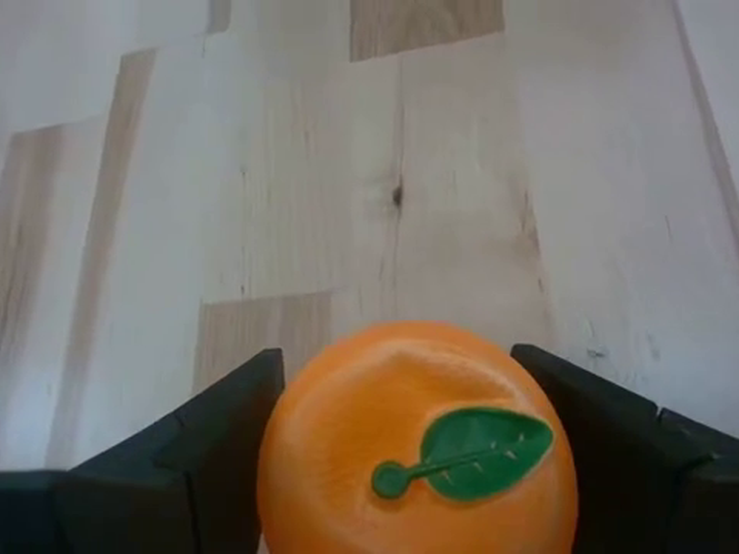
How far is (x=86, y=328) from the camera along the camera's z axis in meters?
0.138

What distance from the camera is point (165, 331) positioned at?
0.435ft

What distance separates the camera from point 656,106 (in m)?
0.123

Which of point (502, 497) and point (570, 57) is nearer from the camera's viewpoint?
point (502, 497)

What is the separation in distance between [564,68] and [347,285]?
0.080 metres

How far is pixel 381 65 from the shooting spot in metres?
0.146

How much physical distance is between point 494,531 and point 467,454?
0.010m

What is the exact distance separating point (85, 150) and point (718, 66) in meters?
0.183

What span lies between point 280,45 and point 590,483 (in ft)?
0.480

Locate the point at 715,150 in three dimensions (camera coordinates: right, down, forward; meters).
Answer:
(0.079, -0.029, 0.117)

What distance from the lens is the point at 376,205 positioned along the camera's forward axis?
13.1 centimetres

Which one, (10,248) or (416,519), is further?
(10,248)

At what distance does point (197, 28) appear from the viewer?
0.169 meters

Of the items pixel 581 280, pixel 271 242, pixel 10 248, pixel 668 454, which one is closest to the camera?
pixel 668 454

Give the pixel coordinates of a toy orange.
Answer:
[419, 453]

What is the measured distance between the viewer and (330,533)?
0.069m

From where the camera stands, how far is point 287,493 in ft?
0.235

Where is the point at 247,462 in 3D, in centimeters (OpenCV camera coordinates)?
(-2.0, 3.0, 7.9)
